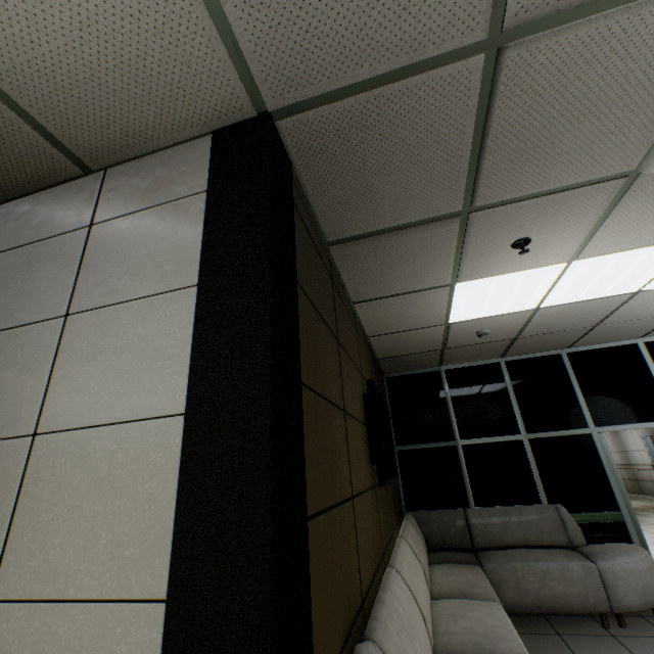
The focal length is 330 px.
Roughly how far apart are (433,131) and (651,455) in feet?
50.3

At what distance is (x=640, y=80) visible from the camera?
1.51m

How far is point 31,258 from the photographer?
1.62 meters

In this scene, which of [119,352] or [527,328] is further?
[527,328]

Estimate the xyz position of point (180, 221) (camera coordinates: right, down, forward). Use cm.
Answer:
(-64, -46, 143)

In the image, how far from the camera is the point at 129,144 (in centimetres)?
161

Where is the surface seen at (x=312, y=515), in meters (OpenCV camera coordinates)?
(-0.06, 0.71, 1.23)

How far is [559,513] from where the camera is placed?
4.48 m

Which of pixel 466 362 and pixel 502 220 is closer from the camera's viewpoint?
pixel 502 220

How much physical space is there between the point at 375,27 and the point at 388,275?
1810mm

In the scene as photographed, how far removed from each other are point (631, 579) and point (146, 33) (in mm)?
6071

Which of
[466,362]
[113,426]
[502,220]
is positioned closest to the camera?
[113,426]

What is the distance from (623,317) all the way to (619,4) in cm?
419

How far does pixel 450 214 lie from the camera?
2246 millimetres

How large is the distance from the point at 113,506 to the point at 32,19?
169 centimetres

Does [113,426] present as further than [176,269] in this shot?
No

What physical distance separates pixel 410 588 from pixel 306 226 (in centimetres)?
253

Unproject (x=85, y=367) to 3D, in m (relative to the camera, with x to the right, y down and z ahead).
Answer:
(-0.93, 0.16, 1.26)

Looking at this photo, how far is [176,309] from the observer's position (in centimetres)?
124

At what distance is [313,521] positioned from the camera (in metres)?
1.23

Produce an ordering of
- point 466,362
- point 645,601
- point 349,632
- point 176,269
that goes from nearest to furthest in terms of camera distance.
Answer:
point 176,269 → point 349,632 → point 645,601 → point 466,362

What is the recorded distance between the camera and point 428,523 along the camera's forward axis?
4793 millimetres

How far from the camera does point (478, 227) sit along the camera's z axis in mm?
2377
